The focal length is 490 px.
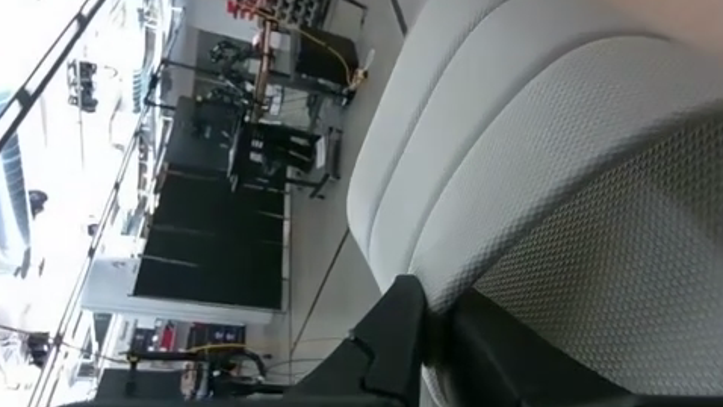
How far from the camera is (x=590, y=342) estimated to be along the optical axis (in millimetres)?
133

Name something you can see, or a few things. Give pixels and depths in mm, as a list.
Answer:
- wide strap (607, 223): 132 mm

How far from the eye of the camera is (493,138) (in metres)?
0.09

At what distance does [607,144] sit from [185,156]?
4.69 meters

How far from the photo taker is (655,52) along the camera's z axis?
0.09 m

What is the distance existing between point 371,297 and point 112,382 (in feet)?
5.00

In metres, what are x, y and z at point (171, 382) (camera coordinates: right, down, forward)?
(-1.044, 0.985, 2.721)

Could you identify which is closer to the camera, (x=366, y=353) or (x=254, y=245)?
(x=366, y=353)

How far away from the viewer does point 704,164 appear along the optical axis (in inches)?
4.45

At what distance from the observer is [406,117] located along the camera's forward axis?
12.3 cm

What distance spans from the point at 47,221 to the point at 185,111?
1.54 metres

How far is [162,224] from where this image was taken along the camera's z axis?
15.593 feet

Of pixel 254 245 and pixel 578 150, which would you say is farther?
pixel 254 245

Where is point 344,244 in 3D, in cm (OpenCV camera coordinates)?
(-12.9, 31.4, 376.3)

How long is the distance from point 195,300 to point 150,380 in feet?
6.77

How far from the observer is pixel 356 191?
14.1 cm

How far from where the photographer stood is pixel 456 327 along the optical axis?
0.08 m
